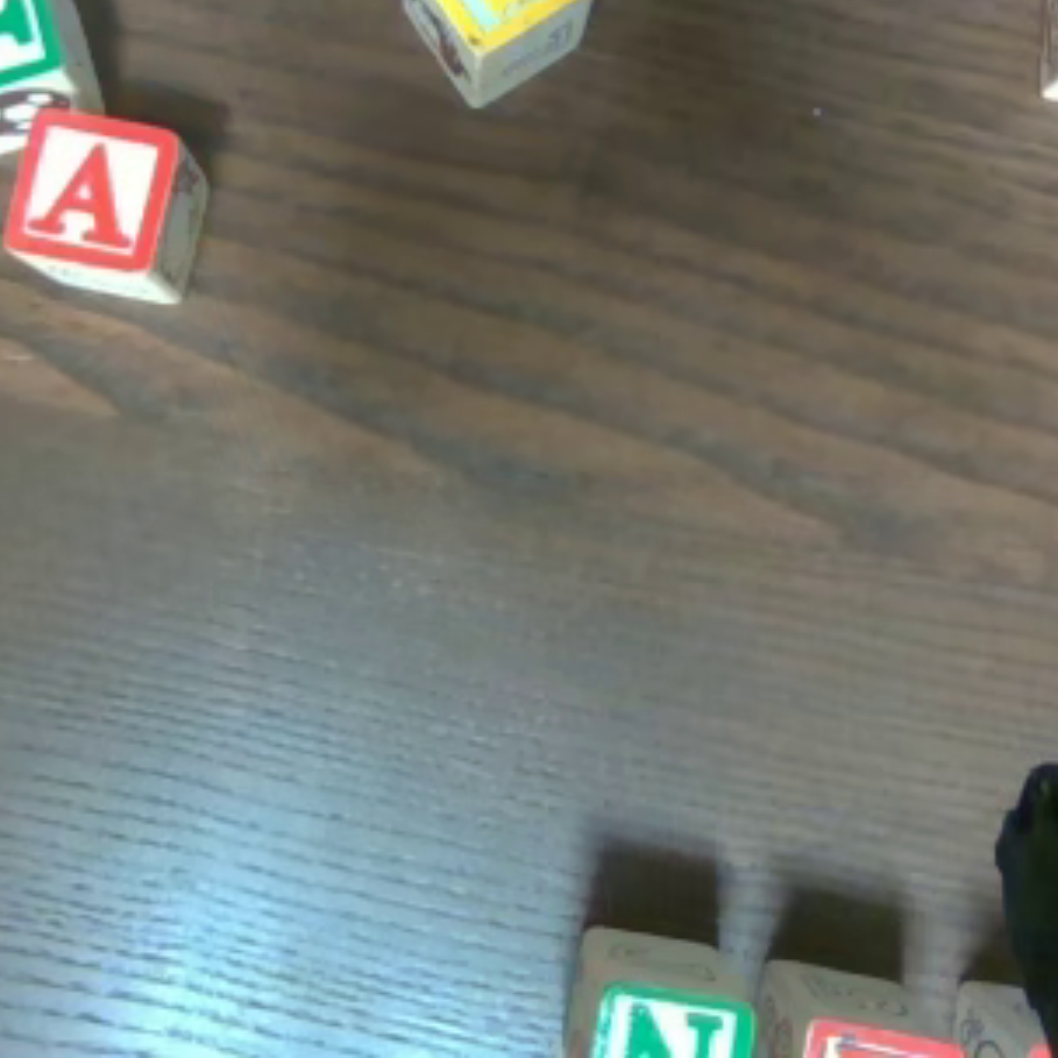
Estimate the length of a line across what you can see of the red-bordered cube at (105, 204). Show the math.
Physical size ≈ 3.6 cm
Edges: (19, 184), (199, 226)
Size in the image = √((199 − 19)² + (226 − 184)²) = 185 px
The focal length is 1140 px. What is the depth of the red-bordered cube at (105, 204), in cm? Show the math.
Depth = focal length × physical size ÷ size in the image = 1140 × 3.6 ÷ 185 = 22.2 cm
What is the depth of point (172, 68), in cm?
25.6
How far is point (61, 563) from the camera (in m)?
0.248
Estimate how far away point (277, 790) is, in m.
0.244
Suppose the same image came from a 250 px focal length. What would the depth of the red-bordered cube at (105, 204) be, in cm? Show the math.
Depth = focal length × physical size ÷ size in the image = 250 × 3.6 ÷ 185 = 4.9 cm
